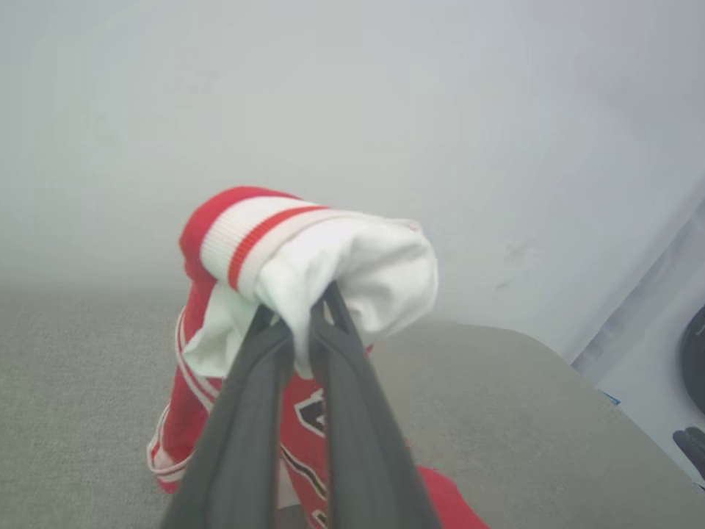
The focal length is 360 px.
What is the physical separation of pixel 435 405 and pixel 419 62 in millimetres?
497

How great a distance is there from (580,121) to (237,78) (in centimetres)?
66.3

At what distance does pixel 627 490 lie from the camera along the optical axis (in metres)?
0.447

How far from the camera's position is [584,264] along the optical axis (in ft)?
3.215

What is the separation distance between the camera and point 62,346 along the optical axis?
0.331 metres

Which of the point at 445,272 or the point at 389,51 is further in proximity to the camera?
the point at 445,272

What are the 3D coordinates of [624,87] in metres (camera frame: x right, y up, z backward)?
(0.539, 0.352, -0.733)

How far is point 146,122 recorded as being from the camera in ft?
1.501

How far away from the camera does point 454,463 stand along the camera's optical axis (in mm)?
382

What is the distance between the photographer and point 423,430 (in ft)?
1.329

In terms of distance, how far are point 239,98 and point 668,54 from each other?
0.851 m

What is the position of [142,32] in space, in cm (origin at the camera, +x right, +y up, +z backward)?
(-26.3, 29.2, -40.8)

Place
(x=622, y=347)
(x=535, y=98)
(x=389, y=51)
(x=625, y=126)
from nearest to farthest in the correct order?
(x=389, y=51) → (x=535, y=98) → (x=625, y=126) → (x=622, y=347)

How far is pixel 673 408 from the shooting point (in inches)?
44.47

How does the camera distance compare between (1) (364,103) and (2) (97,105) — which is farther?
(1) (364,103)

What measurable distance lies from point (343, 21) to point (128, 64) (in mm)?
295

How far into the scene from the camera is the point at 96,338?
1.169 feet
